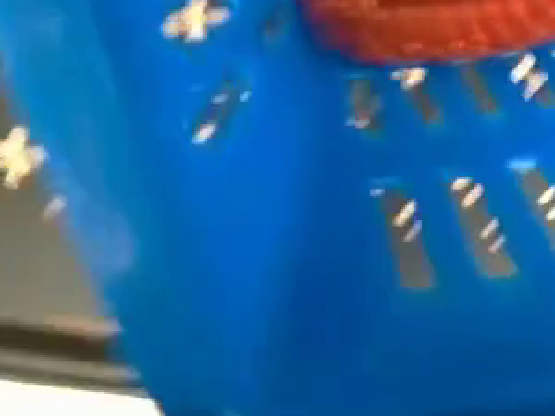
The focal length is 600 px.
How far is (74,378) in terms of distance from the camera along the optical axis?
0.939 ft

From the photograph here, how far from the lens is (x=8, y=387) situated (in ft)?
0.945

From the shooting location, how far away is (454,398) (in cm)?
7.0

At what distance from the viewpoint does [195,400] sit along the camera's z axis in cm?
6.3
